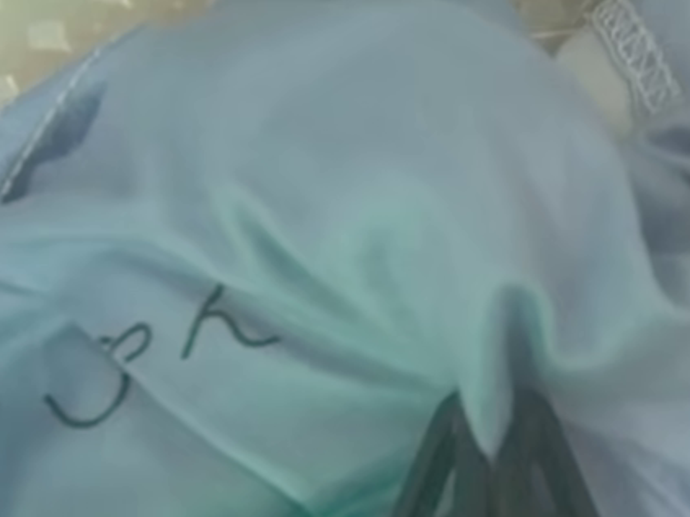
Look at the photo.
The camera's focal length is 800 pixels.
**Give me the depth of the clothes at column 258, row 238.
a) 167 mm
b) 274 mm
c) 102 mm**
c

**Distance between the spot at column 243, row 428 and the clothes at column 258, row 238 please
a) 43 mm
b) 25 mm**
b

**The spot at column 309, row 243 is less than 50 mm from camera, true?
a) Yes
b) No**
b

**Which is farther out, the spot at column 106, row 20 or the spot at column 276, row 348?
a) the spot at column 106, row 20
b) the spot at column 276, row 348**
a

